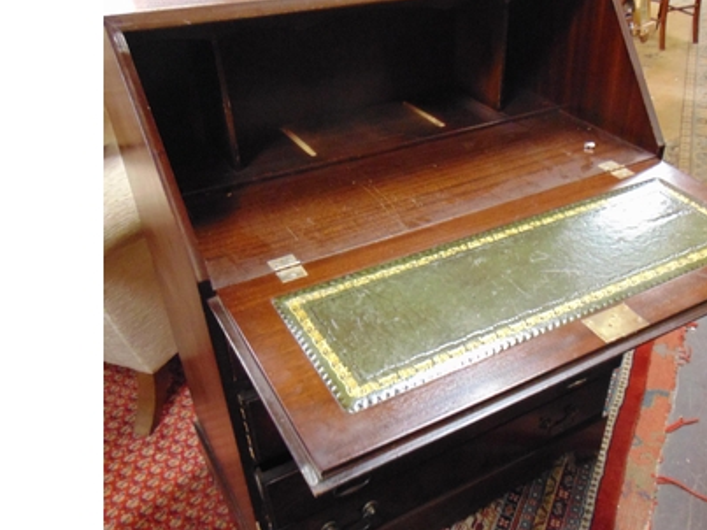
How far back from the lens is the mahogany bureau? about 125 cm
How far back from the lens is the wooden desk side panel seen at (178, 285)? about 123 cm
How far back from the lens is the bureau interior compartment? about 157 cm
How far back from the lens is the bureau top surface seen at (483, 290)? about 112 cm
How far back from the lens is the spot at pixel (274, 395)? about 99 cm
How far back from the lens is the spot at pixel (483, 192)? about 133 cm
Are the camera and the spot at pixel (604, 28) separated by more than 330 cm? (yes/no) no
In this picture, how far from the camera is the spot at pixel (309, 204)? about 130 cm
